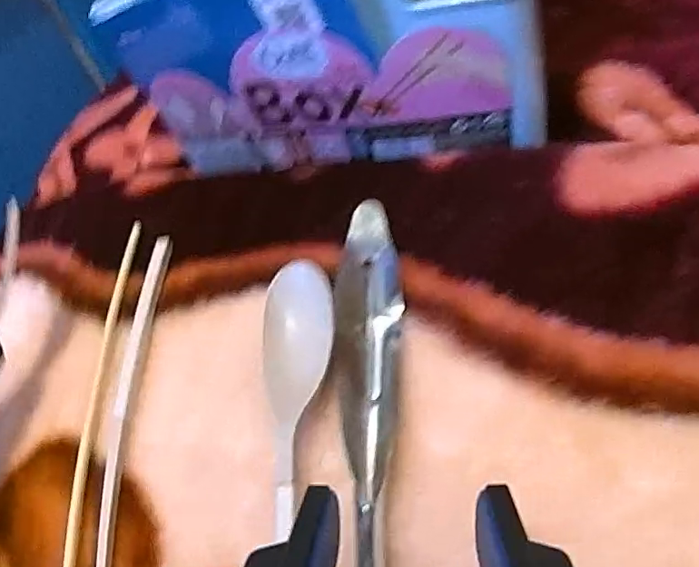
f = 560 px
So how far is the point at (674, 42) from the point at (366, 323) in cm? Just the number.
Answer:
23.0
Please determine whether the point at (189, 263) is closer to the camera than the point at (241, 29). (yes/no)
Answer:
no
From the camera, how far is the point at (22, 324) in cm? Just the number.
Answer:
27.0
I need to know which is nearer the camera, the point at (579, 275) or the point at (674, 42).
Answer:
point at (579, 275)
